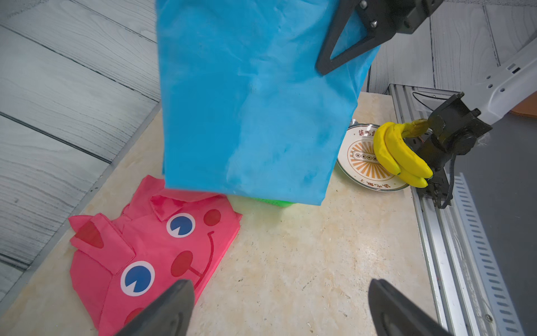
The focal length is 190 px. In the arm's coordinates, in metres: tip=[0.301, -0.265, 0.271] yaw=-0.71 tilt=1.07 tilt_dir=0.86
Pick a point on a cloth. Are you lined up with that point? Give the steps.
Cloth: at (166, 242)
Where the gripper would land if lowered straight down: (274, 303)
Offset right in the image ≈ -0.196 m
Offset up in the image ≈ 0.089 m
Image right, in the arm's axes = (cos(yaw), sin(yaw)) = (cos(-0.71), sin(-0.71)) = (0.758, -0.652)
Image up, in the arm's axes = (-sin(yaw), cos(yaw)) = (0.652, 0.758)
Move = offset right × image right + offset up × image up = -0.196 × (0.758, -0.652) + 0.089 × (0.652, 0.758) = (-0.091, 0.195) m
Target = tip + move = (0.301, -0.265) + (-0.091, 0.195) = (0.210, -0.070) m
Distance to move = √((-0.091)² + 0.195²) = 0.215 m
Lined up (within 0.02 m)? 0.215 ≥ 0.02, so no
